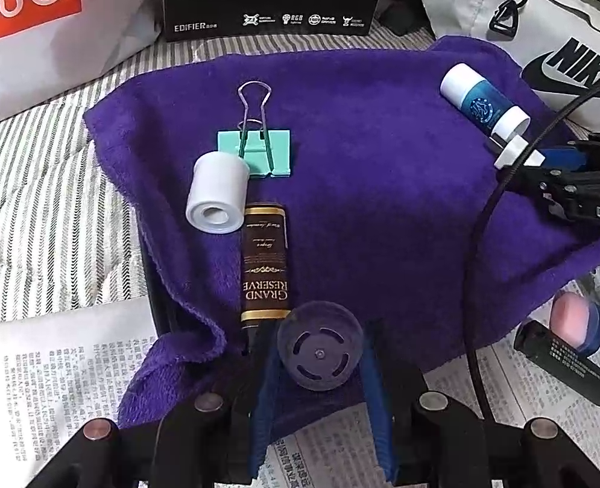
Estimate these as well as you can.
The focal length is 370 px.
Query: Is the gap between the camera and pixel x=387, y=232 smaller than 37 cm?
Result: yes
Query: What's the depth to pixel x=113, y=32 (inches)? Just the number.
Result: 9.1
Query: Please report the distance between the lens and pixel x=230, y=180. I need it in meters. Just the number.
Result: 0.174
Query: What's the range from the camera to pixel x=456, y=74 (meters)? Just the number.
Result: 0.260
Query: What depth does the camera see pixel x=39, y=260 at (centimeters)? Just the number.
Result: 17.0
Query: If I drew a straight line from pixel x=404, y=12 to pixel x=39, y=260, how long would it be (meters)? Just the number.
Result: 0.425
